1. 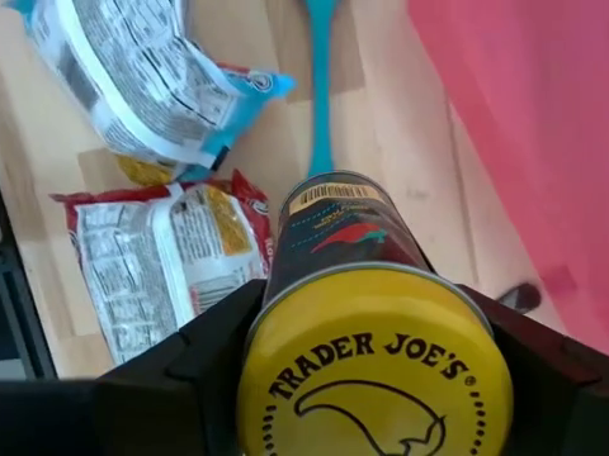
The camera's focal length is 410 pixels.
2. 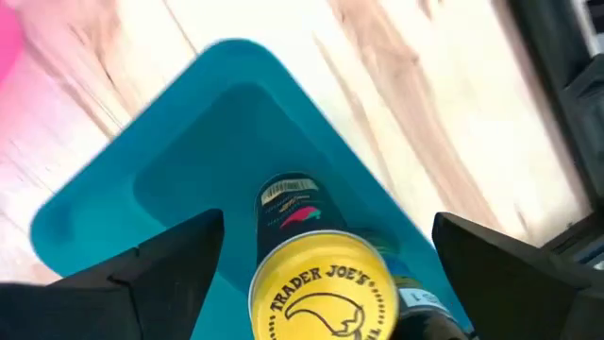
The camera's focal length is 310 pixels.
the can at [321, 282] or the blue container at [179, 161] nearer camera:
can
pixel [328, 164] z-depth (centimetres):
20.2
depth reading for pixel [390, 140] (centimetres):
20.4
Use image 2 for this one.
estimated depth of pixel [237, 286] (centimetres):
21.5
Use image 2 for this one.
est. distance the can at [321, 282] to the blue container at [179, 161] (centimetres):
13.2
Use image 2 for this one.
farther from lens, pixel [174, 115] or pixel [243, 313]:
pixel [243, 313]
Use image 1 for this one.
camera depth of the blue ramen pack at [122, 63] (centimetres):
18.2
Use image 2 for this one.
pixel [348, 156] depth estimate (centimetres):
20.2
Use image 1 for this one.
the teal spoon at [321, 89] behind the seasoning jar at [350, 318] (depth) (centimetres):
16.9
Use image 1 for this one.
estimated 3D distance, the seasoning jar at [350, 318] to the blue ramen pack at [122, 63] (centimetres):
16.9
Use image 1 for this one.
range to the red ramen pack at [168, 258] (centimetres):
20.6
